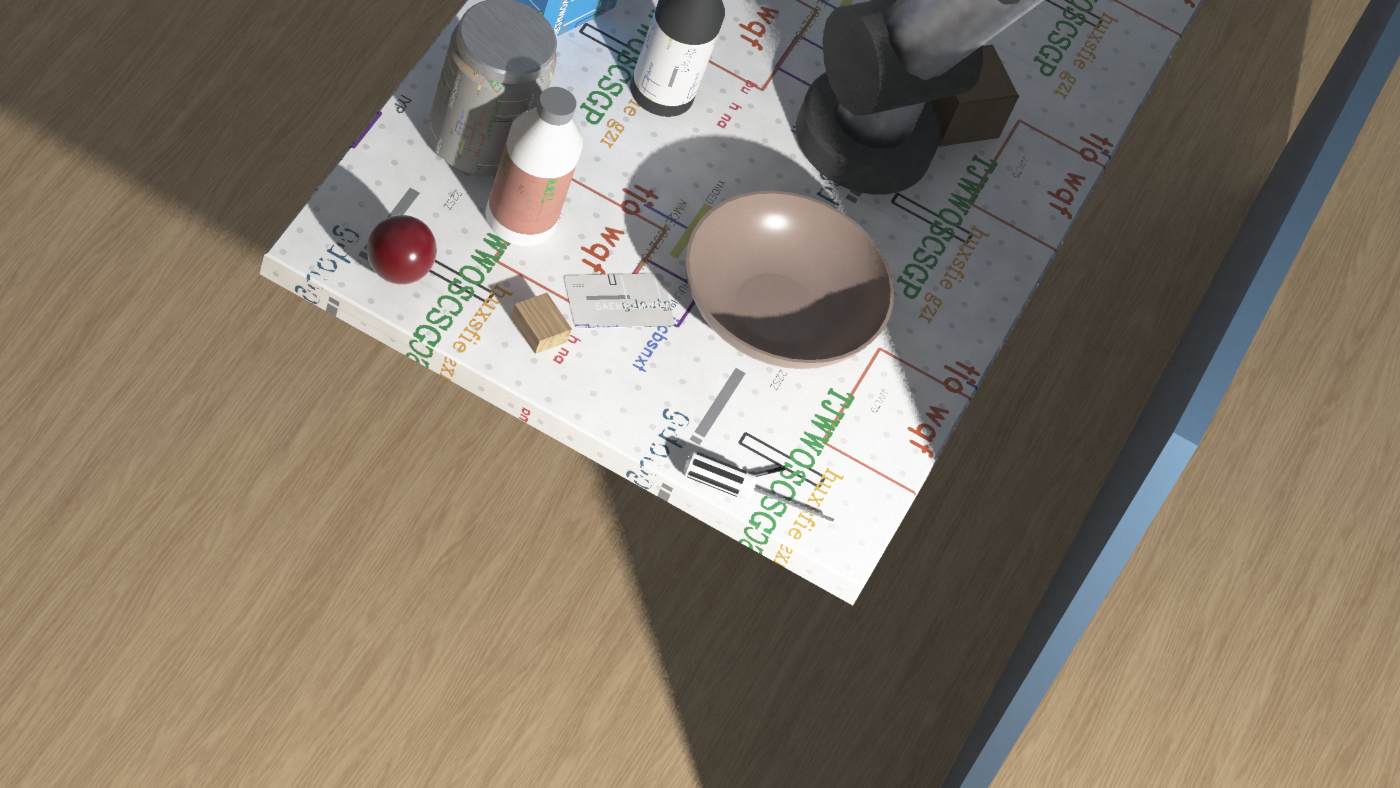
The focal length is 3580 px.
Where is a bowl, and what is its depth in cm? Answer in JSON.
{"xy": [788, 279], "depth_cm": 302.0}
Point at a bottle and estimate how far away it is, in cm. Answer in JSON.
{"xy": [535, 170], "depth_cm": 290.1}
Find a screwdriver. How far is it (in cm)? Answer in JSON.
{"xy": [731, 479], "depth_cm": 286.5}
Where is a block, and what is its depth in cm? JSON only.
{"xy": [541, 323], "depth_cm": 291.2}
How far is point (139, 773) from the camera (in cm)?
341.4
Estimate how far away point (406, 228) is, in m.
2.886
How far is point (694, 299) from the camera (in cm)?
293.6
